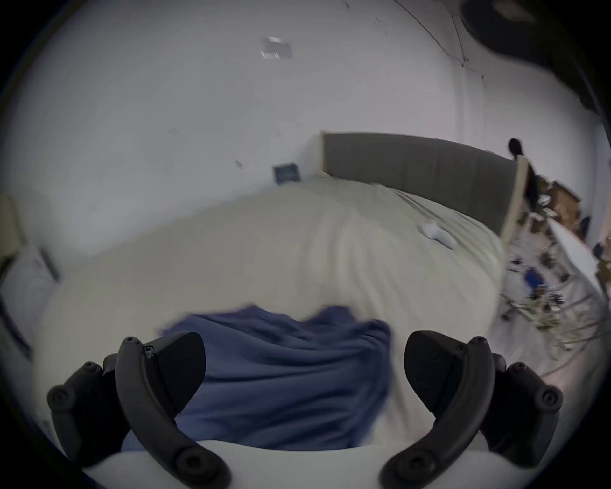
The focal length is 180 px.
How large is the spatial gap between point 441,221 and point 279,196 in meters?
0.77

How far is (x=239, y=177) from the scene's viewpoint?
102.5 cm

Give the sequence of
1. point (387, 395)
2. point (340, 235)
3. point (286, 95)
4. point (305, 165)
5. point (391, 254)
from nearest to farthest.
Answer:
1. point (387, 395)
2. point (391, 254)
3. point (340, 235)
4. point (286, 95)
5. point (305, 165)

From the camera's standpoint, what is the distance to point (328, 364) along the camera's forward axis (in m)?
0.23

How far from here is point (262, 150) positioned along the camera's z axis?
102.4 cm

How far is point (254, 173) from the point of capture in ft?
3.50

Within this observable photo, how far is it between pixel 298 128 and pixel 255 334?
1.24 meters

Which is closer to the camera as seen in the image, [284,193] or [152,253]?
[152,253]

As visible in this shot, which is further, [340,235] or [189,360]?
[340,235]

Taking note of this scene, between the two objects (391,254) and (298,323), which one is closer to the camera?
(298,323)

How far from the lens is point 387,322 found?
0.30 m

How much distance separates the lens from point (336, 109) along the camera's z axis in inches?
44.95

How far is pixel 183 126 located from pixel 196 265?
821 millimetres

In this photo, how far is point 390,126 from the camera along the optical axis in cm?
150.1

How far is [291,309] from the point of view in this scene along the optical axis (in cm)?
34.2

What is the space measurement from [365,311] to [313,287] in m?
0.12

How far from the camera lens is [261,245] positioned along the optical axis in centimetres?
53.5

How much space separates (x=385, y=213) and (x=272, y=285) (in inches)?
20.10

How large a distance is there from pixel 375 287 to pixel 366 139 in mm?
824

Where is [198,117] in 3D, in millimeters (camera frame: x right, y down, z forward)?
(-596, -708, 719)

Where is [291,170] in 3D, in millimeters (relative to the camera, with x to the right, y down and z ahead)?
(-97, -526, 1197)

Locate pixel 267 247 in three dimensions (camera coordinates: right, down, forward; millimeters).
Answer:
(-113, 7, 522)

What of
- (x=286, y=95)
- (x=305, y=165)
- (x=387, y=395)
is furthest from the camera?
(x=305, y=165)
